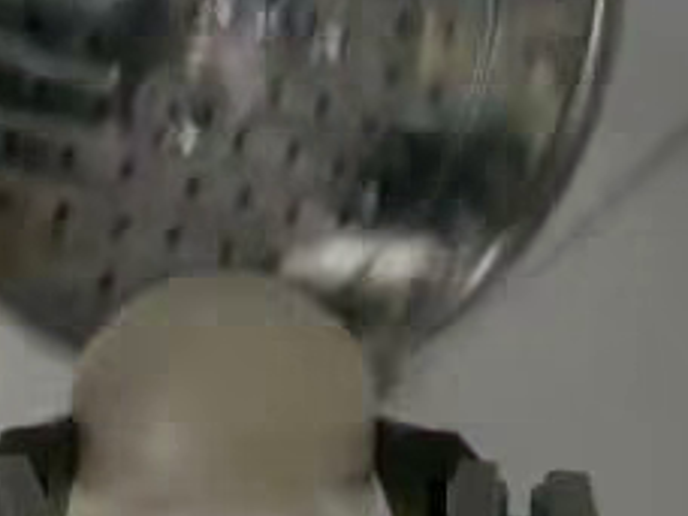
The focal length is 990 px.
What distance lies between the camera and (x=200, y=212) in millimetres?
408

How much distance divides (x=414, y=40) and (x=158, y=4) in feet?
0.385

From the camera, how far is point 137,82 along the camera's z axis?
385mm

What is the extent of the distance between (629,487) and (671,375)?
0.089 metres

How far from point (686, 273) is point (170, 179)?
41.1 cm

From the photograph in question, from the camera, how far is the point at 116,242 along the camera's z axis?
395 mm

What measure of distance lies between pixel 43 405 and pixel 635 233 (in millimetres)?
430

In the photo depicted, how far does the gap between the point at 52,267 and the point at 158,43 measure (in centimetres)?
9.9

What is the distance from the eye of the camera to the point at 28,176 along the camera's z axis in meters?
0.372

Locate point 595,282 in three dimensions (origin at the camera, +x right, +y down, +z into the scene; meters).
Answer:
(0.169, 0.016, 0.720)

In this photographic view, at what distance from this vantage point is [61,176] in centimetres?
37.9

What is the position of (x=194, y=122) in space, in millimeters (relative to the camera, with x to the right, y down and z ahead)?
(-62, -56, 400)

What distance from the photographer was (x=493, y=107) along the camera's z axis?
43.8cm

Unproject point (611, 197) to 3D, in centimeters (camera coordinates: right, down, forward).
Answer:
(17.9, -4.3, 71.9)

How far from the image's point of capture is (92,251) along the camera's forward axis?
0.391 metres

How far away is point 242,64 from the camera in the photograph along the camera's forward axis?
405 millimetres

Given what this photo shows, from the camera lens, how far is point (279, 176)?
0.419 metres
